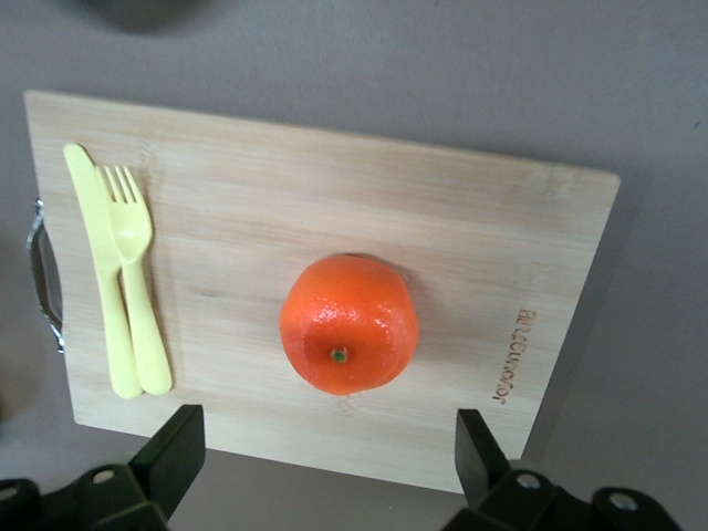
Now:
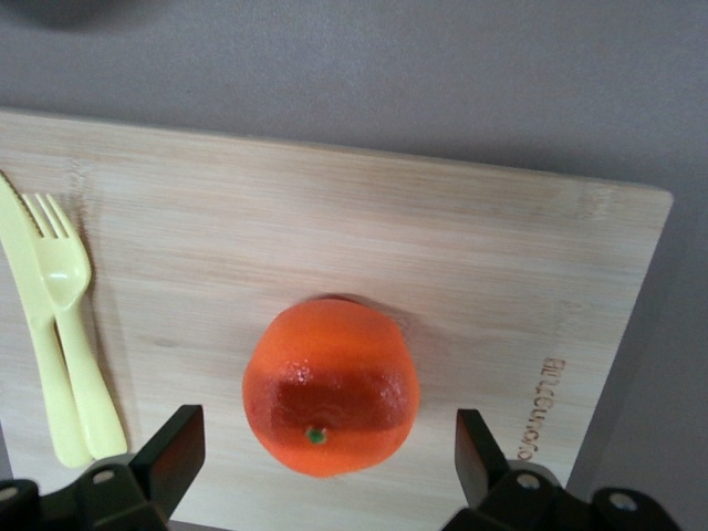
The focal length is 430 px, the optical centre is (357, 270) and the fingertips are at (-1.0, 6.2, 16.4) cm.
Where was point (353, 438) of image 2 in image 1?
[366, 360]
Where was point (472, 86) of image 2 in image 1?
[466, 88]
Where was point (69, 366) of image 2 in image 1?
[129, 311]
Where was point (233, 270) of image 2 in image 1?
[270, 232]
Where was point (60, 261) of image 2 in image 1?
[128, 222]
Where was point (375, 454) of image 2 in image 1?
[383, 373]
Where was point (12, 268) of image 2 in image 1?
[87, 228]
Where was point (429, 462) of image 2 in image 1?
[424, 398]
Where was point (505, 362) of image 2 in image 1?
[487, 312]
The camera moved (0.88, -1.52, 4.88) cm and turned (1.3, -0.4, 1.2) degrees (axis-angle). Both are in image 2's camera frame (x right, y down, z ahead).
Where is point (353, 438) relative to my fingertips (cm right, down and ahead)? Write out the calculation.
In image 1: (366, 360)
Lens distortion: small
Corrected for the turn = (366, 360) rotated by (-1.3, 0.4, -1.2) degrees = (371, 370)
Shift in y = 370 - 438 = -68 px
Pixels from centre = 370 - 270 = 100 px
Depth = (focal length * move down - pixels from centre * move ahead) / shift = (430 * (-1.52) - 100 * 4.88) / (-68) = (-653.6 - 488) / (-68) = -1141.6 / (-68) = 16.8 cm
Right of the camera = (x - centre x) * depth / focal length = (353 - 357) * 16.8 / 430 = -0.2 cm
Down from the camera = (y - centre y) * depth / focal length = (438 - 270) * 16.8 / 430 = 6.6 cm
From the fingertips = (right, down, depth) - fingertips = (-0.2, 6.6, 16.8) - (-1.0, 6.2, 16.4) = (0.8, 0.4, 0.4) cm
Is that point where the fingertips would close? yes
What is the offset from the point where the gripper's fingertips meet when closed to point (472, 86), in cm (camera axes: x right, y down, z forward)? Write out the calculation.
In image 1: (466, 88)
Lens distortion: small
Corrected for the turn = (466, 88) rotated by (-1.3, 0.4, -1.2) degrees = (464, 97)
Shift in y = 97 - 86 = 11 px
Pixels from centre = 97 - 270 = -173 px
Depth = (focal length * move down - pixels from centre * move ahead) / shift = (430 * (-1.52) - (-173) * 4.88) / 11 = (-653.6 - (-844.24)) / 11 = 190.64 / 11 = 17.3 cm
Right of the camera = (x - centre x) * depth / focal length = (472 - 357) * 17.3 / 430 = 4.6 cm
Down from the camera = (y - centre y) * depth / focal length = (86 - 270) * 17.3 / 430 = -7.4 cm
From the fingertips = (right, down, depth) - fingertips = (4.6, -7.4, 17.3) - (-1.0, 6.2, 16.4) = (5.6, -13.6, 0.9) cm
Is that point where the fingertips would close? no
